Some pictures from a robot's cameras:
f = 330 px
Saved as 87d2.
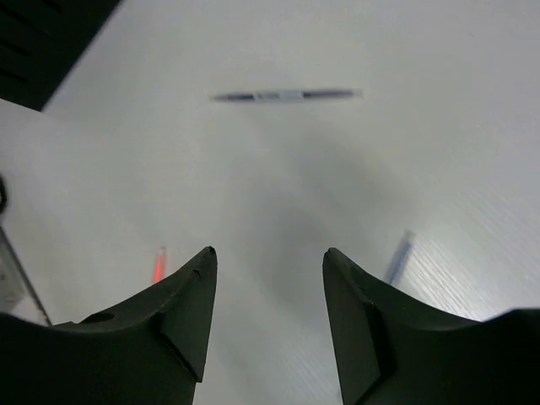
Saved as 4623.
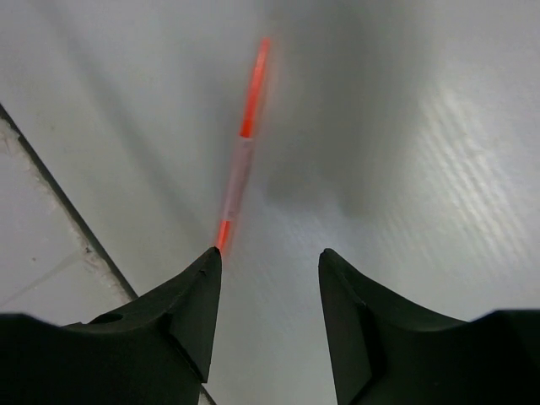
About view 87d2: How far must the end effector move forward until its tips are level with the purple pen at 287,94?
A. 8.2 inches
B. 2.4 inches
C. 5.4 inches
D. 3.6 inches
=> A.
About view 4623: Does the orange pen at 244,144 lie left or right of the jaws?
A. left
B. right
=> A.
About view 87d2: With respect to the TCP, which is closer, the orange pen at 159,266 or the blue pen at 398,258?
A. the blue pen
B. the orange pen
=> A.
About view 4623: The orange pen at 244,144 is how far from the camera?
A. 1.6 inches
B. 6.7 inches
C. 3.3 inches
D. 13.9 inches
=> B.
